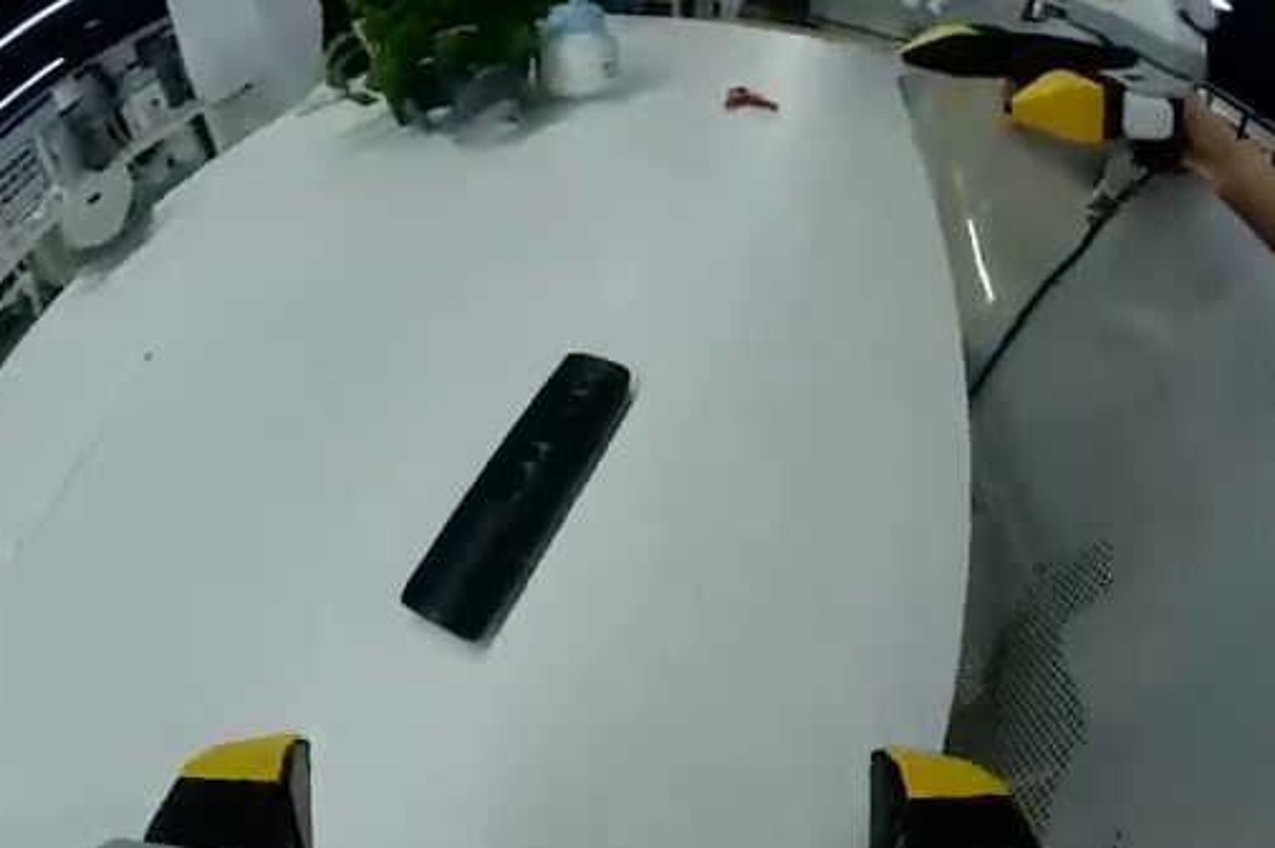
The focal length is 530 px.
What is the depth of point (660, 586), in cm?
21.6
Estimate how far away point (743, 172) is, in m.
0.412
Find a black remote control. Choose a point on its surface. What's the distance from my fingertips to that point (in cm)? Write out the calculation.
Where the fingertips would meet: at (586, 690), depth ≈ 12.4 cm
Black remote control: at (463, 586), depth ≈ 20.6 cm
Forward = object depth − fingertip depth = 20.6 − 12.4 = 8.2 cm
Right of the fingertips ≈ -5.1 cm
Down from the fingertips ≈ -1.0 cm
Straight-line distance = √(forward² + right² + down²) = √(8.2² + (-5.1)² + (-1.0)²) = 9.7 cm
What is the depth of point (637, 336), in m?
0.295
